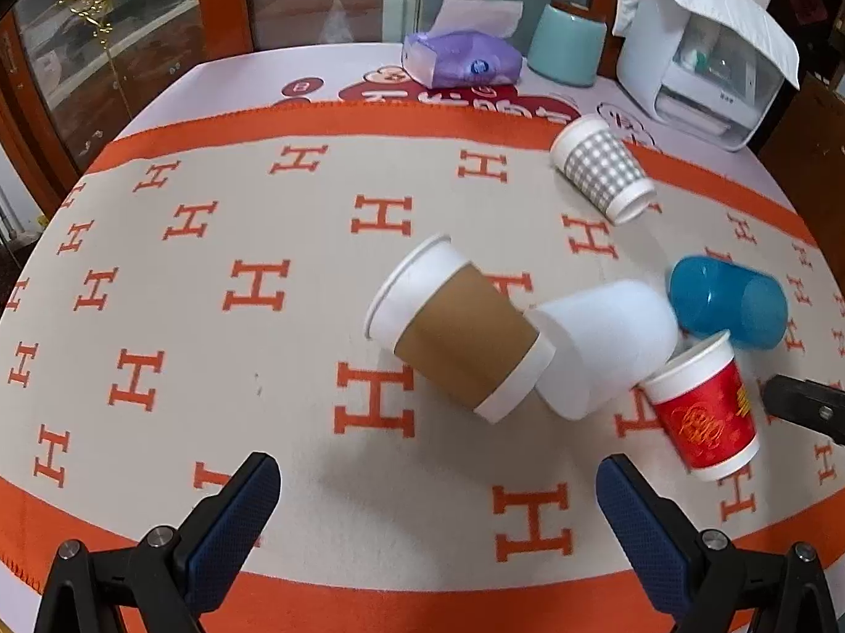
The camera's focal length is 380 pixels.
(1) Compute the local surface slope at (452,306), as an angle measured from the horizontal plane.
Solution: about 25 degrees
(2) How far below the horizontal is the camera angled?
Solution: about 58 degrees
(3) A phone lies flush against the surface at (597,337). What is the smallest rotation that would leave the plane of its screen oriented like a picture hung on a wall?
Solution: about 79 degrees
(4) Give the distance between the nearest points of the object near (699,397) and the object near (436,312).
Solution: about 7.0 cm
